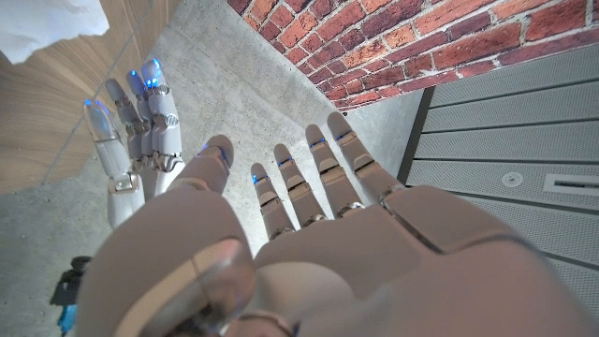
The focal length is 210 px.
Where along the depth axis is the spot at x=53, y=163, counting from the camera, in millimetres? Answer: 459 millimetres
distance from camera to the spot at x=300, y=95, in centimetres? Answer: 105.3 centimetres
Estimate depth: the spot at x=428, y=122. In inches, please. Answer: 58.8 inches
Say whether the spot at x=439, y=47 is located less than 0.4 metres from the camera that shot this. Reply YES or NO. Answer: NO
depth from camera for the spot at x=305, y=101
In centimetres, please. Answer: 106.7 centimetres
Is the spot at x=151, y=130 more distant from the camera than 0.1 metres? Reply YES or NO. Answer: YES
